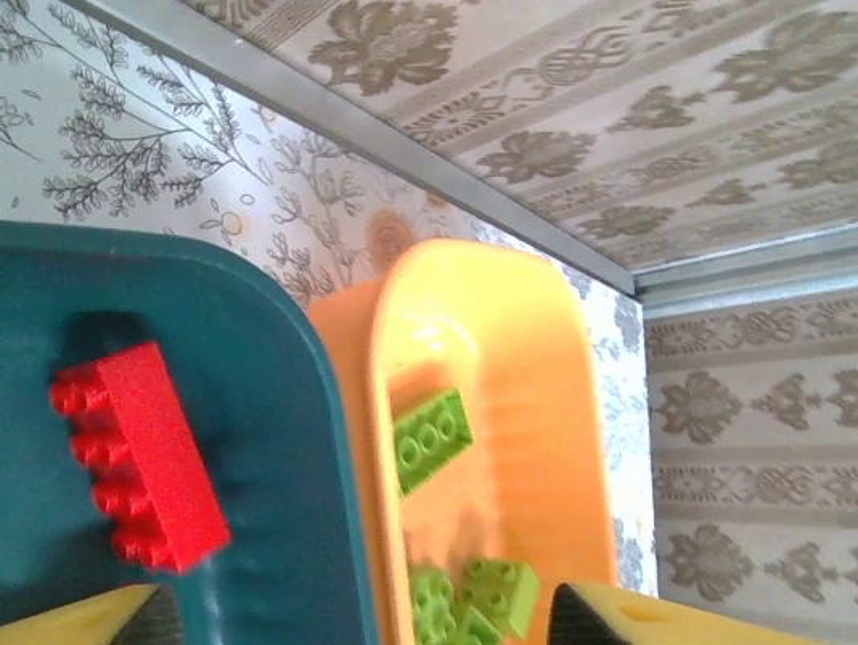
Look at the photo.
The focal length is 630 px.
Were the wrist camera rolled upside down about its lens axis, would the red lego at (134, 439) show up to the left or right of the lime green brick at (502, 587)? right
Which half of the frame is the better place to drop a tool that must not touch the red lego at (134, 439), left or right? right
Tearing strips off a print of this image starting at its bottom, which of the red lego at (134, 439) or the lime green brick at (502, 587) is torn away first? the lime green brick
